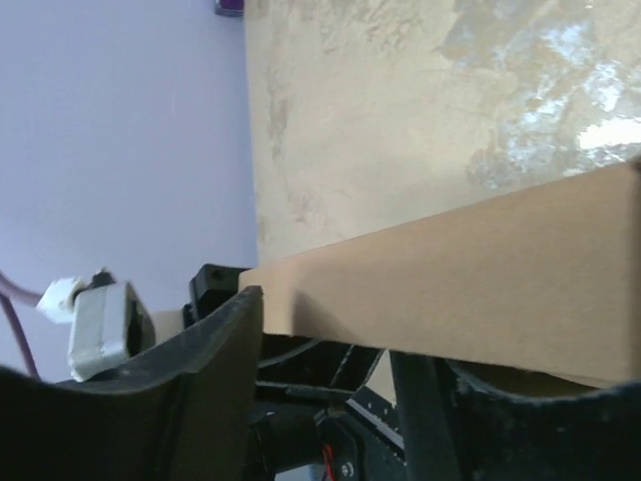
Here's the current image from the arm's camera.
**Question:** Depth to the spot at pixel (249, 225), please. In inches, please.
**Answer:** about 30 inches

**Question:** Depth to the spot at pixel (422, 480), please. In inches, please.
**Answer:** about 4 inches

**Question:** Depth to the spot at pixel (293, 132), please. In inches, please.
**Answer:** about 21 inches

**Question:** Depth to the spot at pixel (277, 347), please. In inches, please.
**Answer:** about 9 inches

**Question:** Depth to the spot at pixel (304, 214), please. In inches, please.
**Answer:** about 21 inches

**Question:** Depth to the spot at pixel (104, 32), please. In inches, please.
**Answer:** about 26 inches

